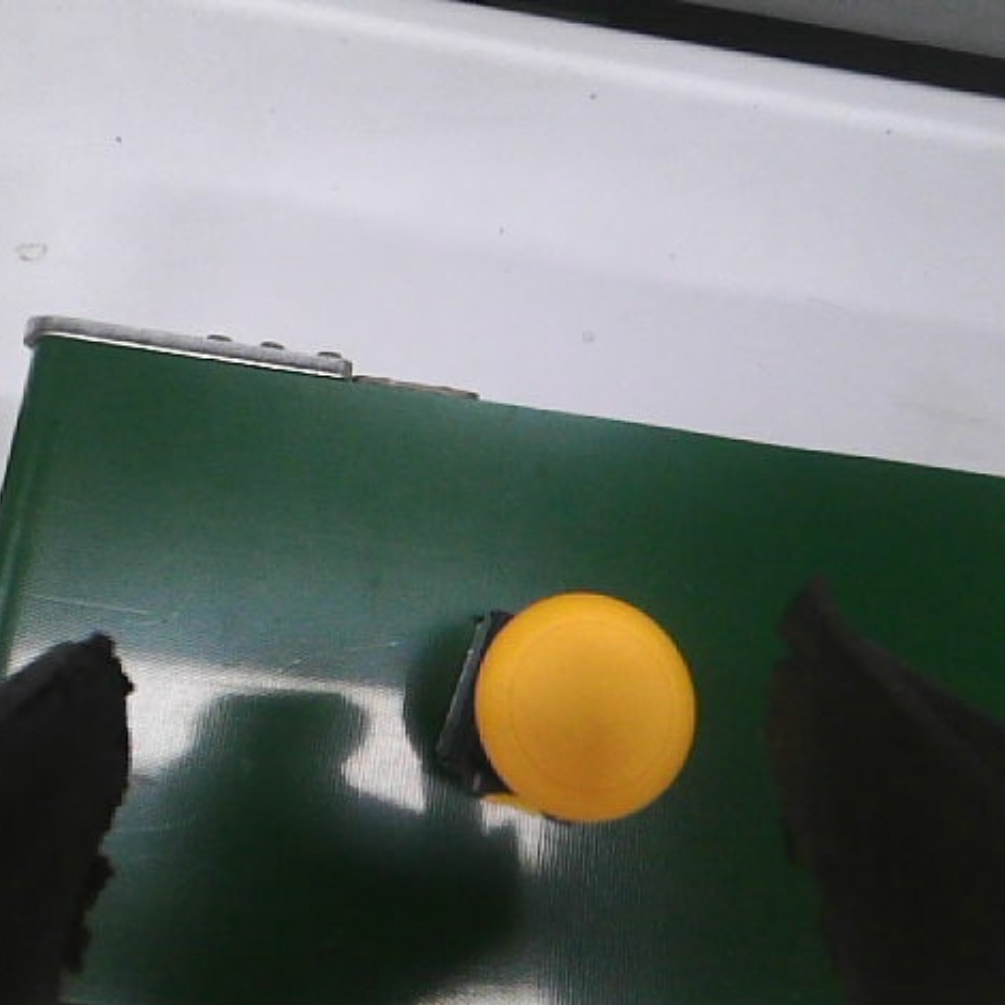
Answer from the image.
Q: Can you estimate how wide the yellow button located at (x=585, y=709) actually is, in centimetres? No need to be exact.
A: about 4 centimetres
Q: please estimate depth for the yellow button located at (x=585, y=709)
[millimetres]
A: about 167 millimetres
